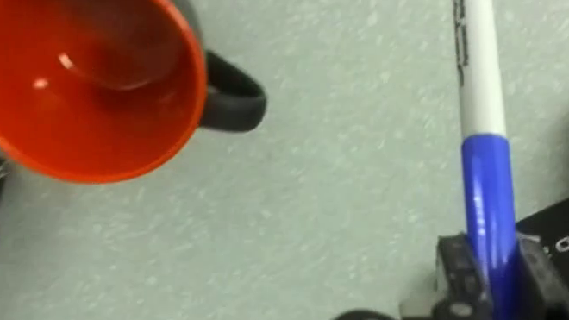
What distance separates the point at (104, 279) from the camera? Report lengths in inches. 15.7
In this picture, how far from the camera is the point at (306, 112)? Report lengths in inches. 14.1
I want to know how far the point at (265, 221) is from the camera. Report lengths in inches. 15.2
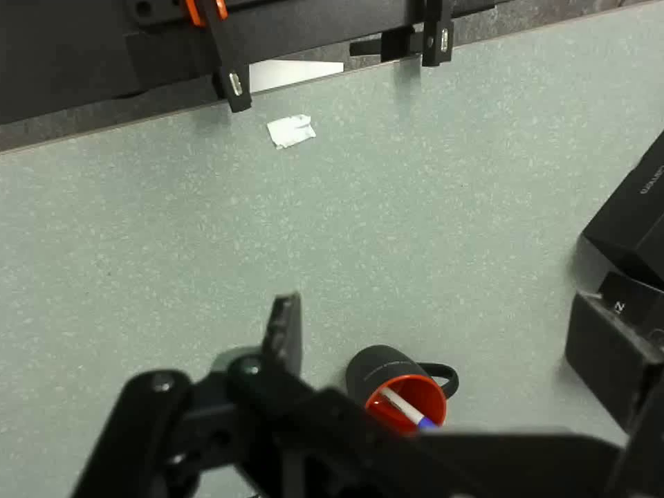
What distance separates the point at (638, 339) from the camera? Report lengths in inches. 5.0
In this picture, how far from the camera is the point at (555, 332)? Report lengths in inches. 24.2
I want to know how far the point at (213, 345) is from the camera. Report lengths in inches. 20.3
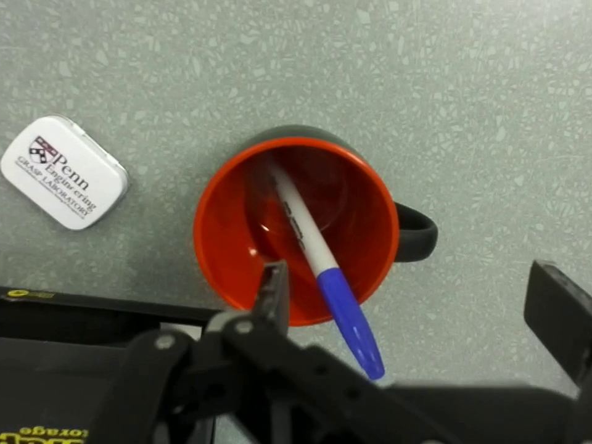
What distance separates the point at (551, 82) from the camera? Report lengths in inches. 10.0
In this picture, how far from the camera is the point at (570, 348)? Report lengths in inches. 5.1
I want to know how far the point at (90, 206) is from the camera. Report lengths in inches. 10.5
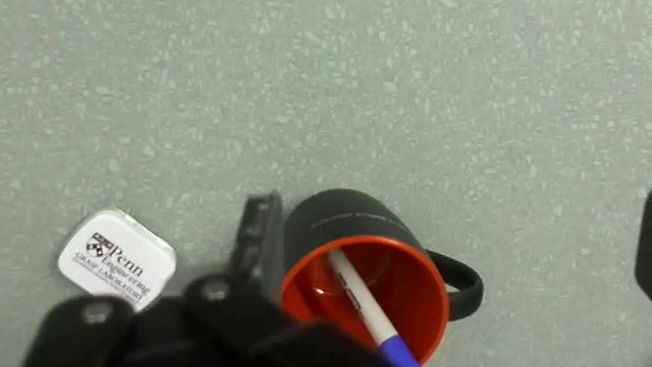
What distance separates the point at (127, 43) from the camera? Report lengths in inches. 14.3
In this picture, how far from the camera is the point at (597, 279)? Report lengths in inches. 17.6
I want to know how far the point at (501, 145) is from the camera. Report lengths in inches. 16.0
